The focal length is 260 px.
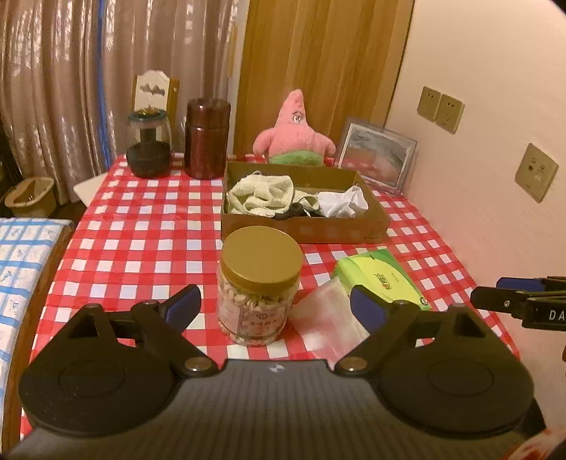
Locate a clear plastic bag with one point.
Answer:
(325, 322)

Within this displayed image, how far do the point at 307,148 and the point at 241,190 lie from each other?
0.247 meters

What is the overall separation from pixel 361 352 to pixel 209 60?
1.604 metres

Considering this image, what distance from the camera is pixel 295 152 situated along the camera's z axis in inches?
25.77

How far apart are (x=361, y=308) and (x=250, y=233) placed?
210mm

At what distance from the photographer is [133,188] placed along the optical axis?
22.62 inches

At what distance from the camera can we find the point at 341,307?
0.348 meters

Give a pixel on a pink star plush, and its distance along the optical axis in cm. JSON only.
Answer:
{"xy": [295, 132], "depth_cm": 65.2}

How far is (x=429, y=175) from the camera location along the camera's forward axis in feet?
2.100

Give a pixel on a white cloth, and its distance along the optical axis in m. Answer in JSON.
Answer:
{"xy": [342, 203], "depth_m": 0.495}

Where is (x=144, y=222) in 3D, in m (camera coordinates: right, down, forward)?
(-0.270, -0.004, 0.494)

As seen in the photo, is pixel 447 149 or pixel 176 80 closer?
pixel 447 149

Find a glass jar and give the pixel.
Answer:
(148, 144)

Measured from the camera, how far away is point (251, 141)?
78.1cm

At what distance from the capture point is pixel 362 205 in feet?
1.669

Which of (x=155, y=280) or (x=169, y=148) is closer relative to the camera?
(x=155, y=280)

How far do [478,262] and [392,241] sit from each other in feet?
0.740

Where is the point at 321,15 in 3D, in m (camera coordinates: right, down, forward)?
(0.126, -0.585, 0.562)

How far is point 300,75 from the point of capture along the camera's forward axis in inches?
26.62

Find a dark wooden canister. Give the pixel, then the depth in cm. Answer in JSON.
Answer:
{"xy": [207, 138], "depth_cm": 59.7}

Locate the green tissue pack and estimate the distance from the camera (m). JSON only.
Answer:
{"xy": [380, 279], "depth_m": 0.346}

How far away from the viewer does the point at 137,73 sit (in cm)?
120.1

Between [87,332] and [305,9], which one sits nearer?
[87,332]
